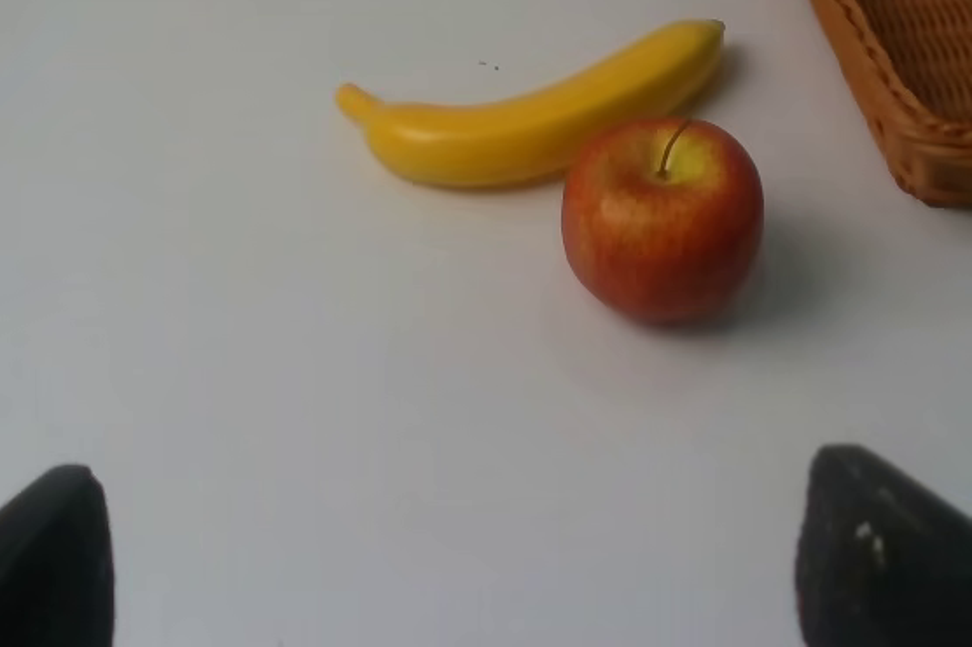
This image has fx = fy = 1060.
Based on the image, is the apple more than 0.04 m across? (yes/no)
Yes.
Going from the apple at pixel column 663, row 193 to the banana at pixel column 523, row 139, what are the camera-frame left/right, up/down and forward/back distances? Report lengths in m. Roughly is fine.
0.05 to the left, then 0.03 up, then 0.08 forward
